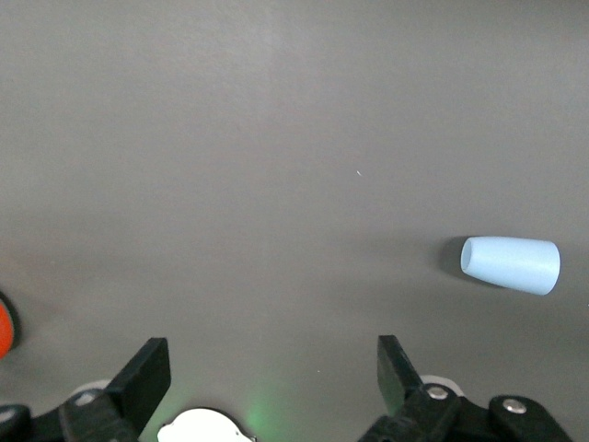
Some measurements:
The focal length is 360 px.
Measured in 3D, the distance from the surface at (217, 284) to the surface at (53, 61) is 422mm.
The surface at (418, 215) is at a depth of 535mm.
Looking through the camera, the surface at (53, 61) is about 534mm away.
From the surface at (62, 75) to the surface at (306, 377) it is 626mm.
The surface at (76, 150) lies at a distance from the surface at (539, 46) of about 687mm.
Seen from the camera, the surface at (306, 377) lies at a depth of 623mm.
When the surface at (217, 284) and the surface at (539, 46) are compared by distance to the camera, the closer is the surface at (539, 46).
